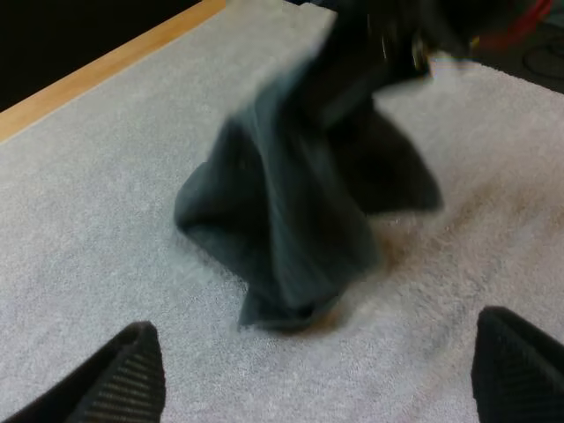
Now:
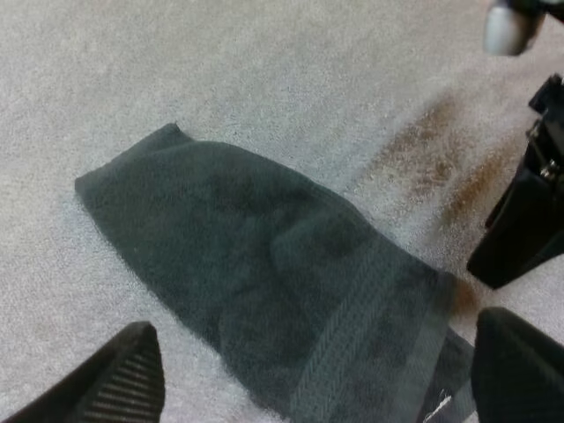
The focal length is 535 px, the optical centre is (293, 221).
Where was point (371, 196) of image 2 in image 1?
[401, 311]
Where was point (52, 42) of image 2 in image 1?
[100, 185]
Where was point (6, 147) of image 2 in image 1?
[58, 285]
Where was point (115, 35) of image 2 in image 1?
[156, 175]
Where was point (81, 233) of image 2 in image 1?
hidden
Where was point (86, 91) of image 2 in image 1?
[131, 227]
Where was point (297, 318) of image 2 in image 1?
out of view
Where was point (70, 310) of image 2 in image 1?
out of view
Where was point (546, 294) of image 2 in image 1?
out of view
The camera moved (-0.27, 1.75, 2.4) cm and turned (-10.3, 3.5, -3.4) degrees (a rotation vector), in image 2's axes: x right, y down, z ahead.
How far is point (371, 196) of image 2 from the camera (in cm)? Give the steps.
Same point in image 1: (401, 311)
Lens distortion: small
Corrected for the turn = (401, 311) rotated by (10.3, -3.5, 3.4) degrees = (363, 219)
Shift in y = 219 - 196 = 23 px
Pixels from centre = 219 - 221 = -2 px
Depth = (focal length · move down - pixels from centre · move ahead) / shift = (535 · 1.75 - (-2) · 2.4) / 23 = (936.25 - (-4.8)) / 23 = 941.05 / 23 = 40.9 cm
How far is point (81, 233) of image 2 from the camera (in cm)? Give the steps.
Same point in image 1: hidden, so can't triangulate
Estimated depth ≈ 38.7 cm
